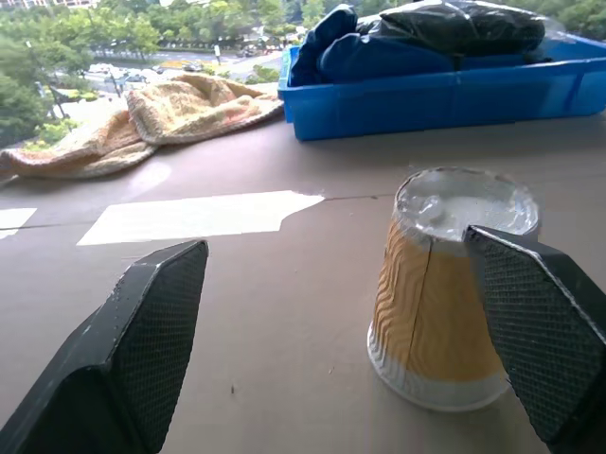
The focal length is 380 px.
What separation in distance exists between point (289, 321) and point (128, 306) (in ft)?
0.470

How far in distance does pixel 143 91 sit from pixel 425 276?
48.0 centimetres

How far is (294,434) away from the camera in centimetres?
15.4

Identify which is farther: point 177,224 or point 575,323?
point 177,224

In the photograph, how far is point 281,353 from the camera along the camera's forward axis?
18.5 cm

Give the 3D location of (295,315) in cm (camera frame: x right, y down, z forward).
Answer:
(-0.4, 4.8, 20.5)

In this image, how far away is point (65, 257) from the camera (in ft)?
0.905

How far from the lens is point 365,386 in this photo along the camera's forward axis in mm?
168

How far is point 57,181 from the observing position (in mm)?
398

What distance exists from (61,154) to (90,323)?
404 millimetres

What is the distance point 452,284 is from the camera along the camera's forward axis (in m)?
0.131

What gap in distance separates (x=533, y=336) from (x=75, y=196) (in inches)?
15.82

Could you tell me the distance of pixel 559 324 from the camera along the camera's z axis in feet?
0.215

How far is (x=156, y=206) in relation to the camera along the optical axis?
0.334 meters

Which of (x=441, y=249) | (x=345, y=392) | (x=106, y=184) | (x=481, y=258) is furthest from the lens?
(x=106, y=184)

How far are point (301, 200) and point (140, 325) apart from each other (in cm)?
25.4

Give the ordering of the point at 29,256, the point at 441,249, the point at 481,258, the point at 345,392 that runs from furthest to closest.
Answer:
the point at 29,256, the point at 345,392, the point at 441,249, the point at 481,258

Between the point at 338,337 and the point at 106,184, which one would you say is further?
the point at 106,184

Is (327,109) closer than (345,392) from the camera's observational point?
No

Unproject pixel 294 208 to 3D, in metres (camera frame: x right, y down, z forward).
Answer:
(-0.007, -0.016, 0.305)

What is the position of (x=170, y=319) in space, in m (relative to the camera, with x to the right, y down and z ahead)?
(-0.027, 0.018, 0.075)

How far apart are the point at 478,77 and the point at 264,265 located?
0.308m

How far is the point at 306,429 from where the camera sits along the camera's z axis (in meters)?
0.156
